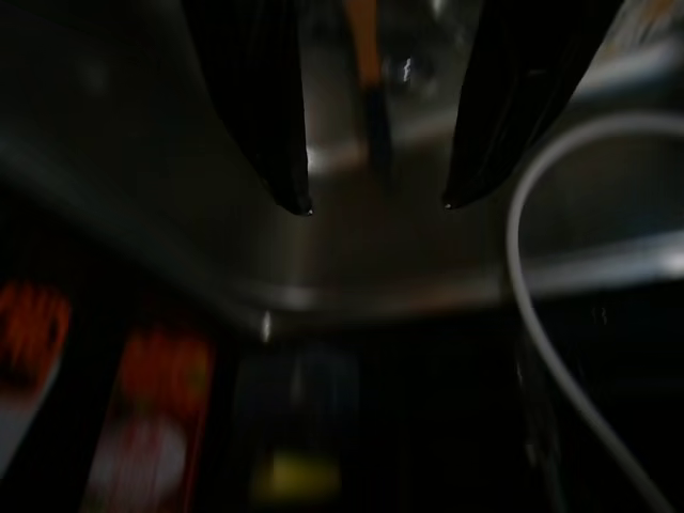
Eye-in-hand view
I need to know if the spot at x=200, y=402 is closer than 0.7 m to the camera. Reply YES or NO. YES.
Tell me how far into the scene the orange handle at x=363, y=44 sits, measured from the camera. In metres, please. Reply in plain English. The orange handle at x=363, y=44 sits 0.365 m from the camera.
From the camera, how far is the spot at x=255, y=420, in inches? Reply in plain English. The spot at x=255, y=420 has a depth from the camera of 16.9 in.
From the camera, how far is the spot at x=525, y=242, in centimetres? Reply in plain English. From the viewpoint of this photo, the spot at x=525, y=242 is 37.3 cm away.
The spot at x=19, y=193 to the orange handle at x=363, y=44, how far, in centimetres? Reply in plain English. The spot at x=19, y=193 and the orange handle at x=363, y=44 are 28.7 cm apart.
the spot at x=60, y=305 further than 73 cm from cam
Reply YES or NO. NO.
